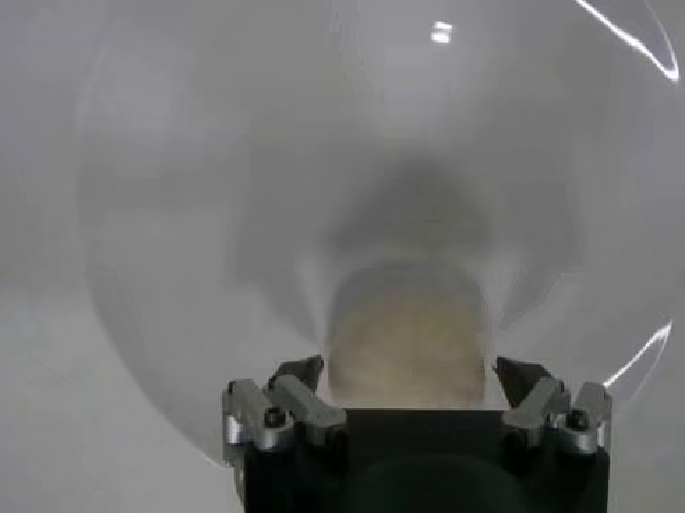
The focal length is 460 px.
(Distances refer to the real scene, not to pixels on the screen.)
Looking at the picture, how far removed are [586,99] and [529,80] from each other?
0.034 m

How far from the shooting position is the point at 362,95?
24.5 centimetres

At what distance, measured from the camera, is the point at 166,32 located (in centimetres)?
23.1

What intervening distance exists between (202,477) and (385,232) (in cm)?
16.7

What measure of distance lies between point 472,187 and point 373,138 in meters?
0.061

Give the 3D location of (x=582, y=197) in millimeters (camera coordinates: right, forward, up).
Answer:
(136, 246, 34)

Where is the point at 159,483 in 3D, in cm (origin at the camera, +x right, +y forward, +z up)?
(-9.8, 25.7, -12.3)

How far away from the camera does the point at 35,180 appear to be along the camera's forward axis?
25.2cm

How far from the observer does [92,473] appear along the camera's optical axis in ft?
0.843

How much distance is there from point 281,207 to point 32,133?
0.132 metres

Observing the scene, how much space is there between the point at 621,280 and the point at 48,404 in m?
0.322

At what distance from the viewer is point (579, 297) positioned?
9.83 inches

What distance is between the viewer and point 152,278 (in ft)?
0.804

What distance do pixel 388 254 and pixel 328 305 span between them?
0.141 ft

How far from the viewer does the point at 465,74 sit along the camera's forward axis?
9.58 inches

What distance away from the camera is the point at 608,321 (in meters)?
0.249

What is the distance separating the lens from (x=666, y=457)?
10.02 inches

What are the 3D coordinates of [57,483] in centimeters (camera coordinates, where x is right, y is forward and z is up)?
(-15.0, 25.7, -12.1)
